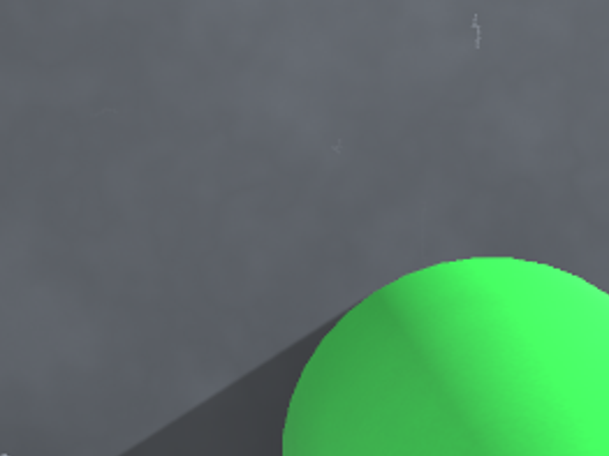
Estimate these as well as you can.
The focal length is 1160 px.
Query: Could you estimate how far the spot at (89, 223) is from the camera? [inches]
Result: about 7.6 inches
Query: From this vantage point, how far off is the spot at (279, 309)? [inches]
Result: about 7.9 inches
Query: In this picture, how far from the camera is the spot at (42, 415)? [inches]
Result: about 7.9 inches
Query: How far does the camera sit from the spot at (65, 295)? [inches]
Result: about 7.7 inches
